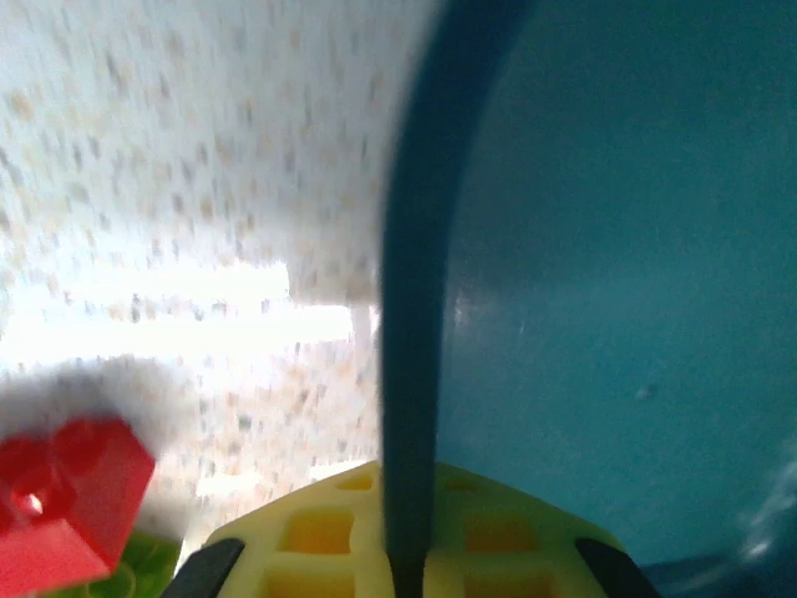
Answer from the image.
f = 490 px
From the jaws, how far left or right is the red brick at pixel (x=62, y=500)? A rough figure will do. 7 cm to the left
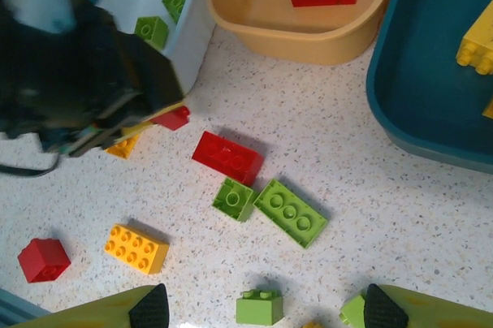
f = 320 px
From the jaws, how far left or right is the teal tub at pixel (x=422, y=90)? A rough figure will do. 14 cm to the right
